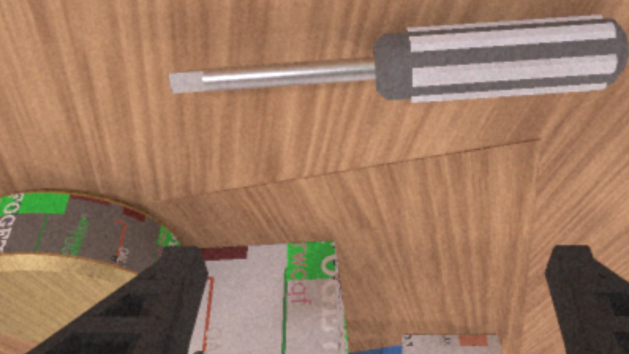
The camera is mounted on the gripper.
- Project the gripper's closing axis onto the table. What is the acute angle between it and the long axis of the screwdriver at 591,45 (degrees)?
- Roughly 2°
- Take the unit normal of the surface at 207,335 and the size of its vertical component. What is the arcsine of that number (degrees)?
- Roughly 0°
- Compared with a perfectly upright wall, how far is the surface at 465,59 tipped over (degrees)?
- Roughly 37°
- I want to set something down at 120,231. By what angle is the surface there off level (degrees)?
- Roughly 90°
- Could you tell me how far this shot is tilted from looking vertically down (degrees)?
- Roughly 54°
